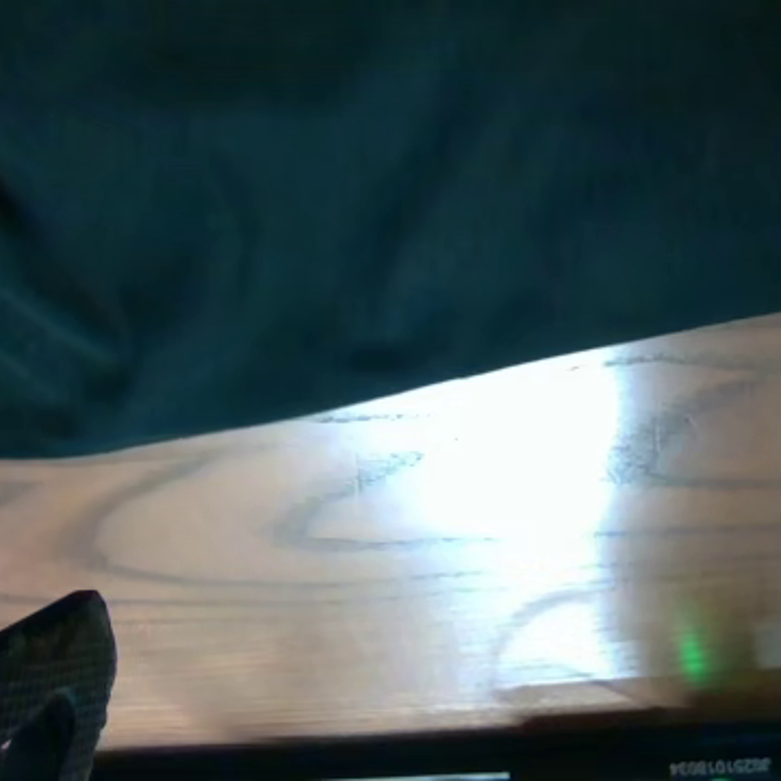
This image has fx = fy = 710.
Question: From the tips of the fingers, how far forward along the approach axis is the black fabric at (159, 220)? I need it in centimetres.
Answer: 12.8 cm forward.

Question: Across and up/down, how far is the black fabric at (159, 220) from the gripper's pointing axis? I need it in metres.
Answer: The gripper should go 0.084 m left and 0.032 m up.

